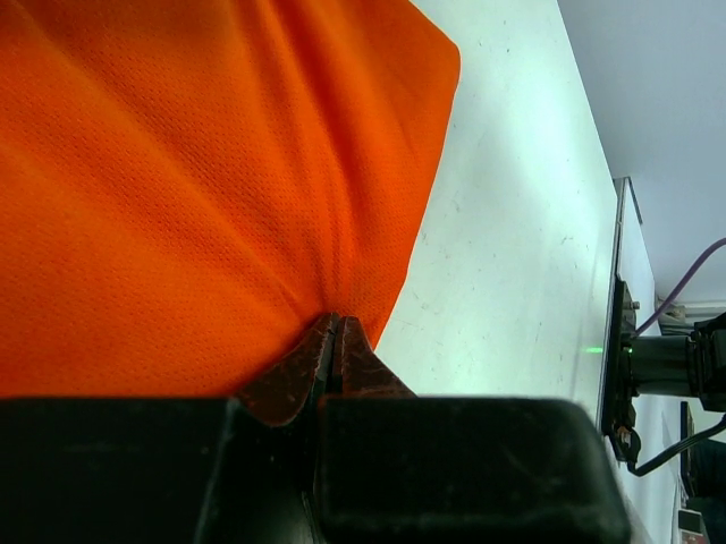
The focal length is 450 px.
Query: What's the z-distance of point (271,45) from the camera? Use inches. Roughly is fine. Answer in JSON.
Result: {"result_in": 5}
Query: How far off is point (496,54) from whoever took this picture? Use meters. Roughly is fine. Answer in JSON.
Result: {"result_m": 0.30}
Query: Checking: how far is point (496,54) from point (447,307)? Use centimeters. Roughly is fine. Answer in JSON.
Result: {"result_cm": 19}
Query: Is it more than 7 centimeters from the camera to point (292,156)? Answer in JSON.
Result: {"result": true}
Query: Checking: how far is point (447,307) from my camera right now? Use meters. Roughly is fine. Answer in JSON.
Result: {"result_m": 0.22}
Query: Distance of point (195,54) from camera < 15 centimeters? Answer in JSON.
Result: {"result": true}
